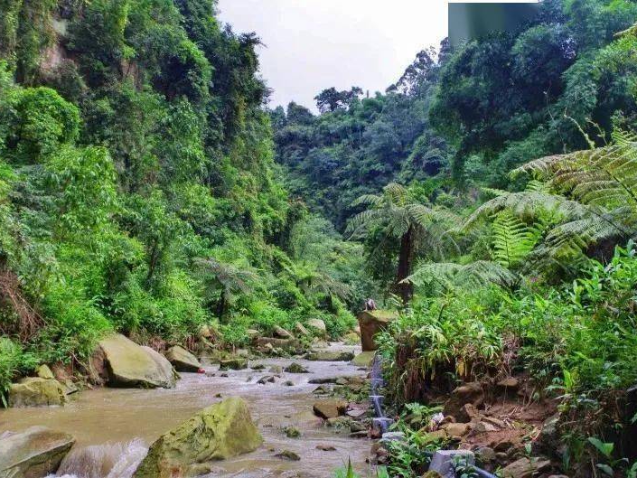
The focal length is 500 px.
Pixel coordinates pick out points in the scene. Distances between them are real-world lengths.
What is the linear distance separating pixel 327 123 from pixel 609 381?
50.1 m

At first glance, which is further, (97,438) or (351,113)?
(351,113)

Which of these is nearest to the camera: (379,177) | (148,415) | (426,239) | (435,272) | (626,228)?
(626,228)

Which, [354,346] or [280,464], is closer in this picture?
[280,464]

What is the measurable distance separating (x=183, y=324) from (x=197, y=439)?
875cm

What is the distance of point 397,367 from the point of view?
5.19 m

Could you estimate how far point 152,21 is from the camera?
65.9 feet

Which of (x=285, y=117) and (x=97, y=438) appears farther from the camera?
(x=285, y=117)

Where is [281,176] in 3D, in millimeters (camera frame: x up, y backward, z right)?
(5073, -40844, -3021)

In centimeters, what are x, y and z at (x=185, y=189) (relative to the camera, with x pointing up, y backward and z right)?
(196, -1972, -524)

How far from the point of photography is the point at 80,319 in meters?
8.50

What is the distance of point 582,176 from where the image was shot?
150 inches

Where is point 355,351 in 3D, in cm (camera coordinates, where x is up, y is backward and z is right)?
(-359, -1603, 117)

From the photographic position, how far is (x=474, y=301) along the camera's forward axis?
5154 millimetres

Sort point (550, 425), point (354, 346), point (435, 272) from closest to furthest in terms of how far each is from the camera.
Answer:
point (550, 425) → point (435, 272) → point (354, 346)

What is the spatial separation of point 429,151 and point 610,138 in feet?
81.7

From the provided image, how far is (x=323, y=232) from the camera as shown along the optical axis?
37.2m

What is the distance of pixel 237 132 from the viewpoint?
2553 centimetres

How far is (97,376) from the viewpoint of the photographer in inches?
340

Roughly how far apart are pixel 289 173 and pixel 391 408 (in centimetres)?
4295

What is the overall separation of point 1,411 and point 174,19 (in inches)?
750

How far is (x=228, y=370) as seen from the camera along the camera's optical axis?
37.5 ft

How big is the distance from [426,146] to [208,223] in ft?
74.8
